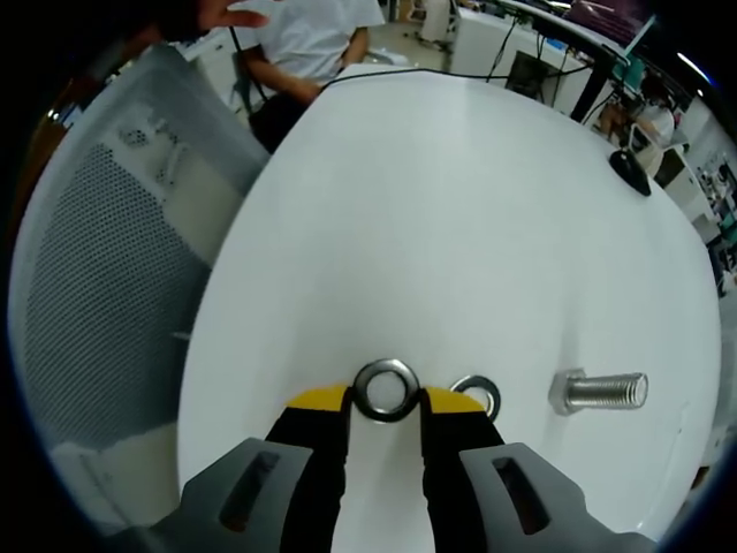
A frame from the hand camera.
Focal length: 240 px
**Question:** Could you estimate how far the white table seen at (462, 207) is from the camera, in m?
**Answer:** 0.160 m.

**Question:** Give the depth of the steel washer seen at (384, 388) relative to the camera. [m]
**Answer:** 0.122 m.

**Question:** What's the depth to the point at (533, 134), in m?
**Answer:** 0.200 m.

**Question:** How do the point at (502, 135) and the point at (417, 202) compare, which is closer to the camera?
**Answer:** The point at (417, 202).

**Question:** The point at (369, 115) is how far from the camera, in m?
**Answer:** 0.203 m.

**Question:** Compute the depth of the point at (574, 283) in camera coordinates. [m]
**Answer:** 0.139 m.

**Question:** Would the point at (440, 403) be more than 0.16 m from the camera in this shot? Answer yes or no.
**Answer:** No.

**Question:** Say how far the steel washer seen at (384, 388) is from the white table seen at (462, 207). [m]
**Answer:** 0.129 m.

